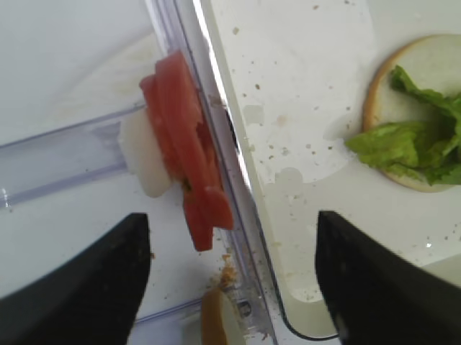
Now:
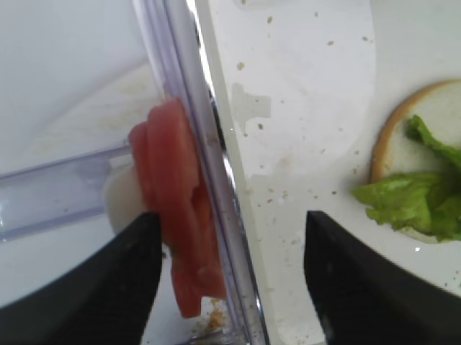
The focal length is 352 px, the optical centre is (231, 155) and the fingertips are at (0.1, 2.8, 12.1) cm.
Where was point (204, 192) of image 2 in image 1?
[210, 139]
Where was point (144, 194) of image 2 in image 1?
[154, 129]
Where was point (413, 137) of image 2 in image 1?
[397, 88]
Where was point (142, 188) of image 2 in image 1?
[152, 125]
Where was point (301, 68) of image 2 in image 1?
[291, 31]
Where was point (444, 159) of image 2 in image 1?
[426, 104]
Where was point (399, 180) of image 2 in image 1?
[387, 127]
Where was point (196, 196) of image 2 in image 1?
[201, 131]
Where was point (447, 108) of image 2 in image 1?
[428, 60]
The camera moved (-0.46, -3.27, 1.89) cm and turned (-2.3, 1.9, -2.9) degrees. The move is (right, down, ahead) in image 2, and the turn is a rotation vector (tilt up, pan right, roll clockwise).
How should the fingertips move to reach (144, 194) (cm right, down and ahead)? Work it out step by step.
Same point in image 1: (154, 129)
Lens distortion: small
With the camera's turn undone = (154, 129) rotated by (2.3, -1.9, 2.9) degrees = (143, 110)
Parallax in y = 110 - 194 = -84 px
Pixels from centre = 110 - 155 = -45 px
Depth = (focal length × move down - pixels from centre × move ahead) / parallax = (352 × (-3.27) - (-45) × 1.89) / (-84) = (-1151.04 - (-85.05)) / (-84) = -1065.99 / (-84) = 12.7 cm
Right of the camera = (x - centre x) × depth / focal length = (144 - 231) × 12.7 / 352 = -3.1 cm
Down from the camera = (y - centre y) × depth / focal length = (194 - 155) × 12.7 / 352 = 1.4 cm
From the fingertips = (right, down, depth) - fingertips = (-3.1, 1.4, 12.7) - (0.1, 2.8, 12.1) = (-3.2, -1.4, 0.6) cm
Between the fingers? maybe
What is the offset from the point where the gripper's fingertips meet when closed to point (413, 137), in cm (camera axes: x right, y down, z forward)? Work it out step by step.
Same point in image 1: (397, 88)
Lens distortion: small
With the camera's turn undone = (397, 88) rotated by (2.3, -1.9, 2.9) degrees = (388, 83)
Parallax in y = 83 - 137 = -54 px
Pixels from centre = 83 - 155 = -72 px
Depth = (focal length × move down - pixels from centre × move ahead) / parallax = (352 × (-3.27) - (-72) × 1.89) / (-54) = (-1151.04 - (-136.08)) / (-54) = -1014.96 / (-54) = 18.8 cm
Right of the camera = (x - centre x) × depth / focal length = (413 - 231) × 18.8 / 352 = 9.7 cm
Down from the camera = (y - centre y) × depth / focal length = (137 - 155) × 18.8 / 352 = -1.0 cm
From the fingertips = (right, down, depth) - fingertips = (9.7, -1.0, 18.8) - (0.1, 2.8, 12.1) = (9.6, -3.8, 6.7) cm
Between the fingers? no
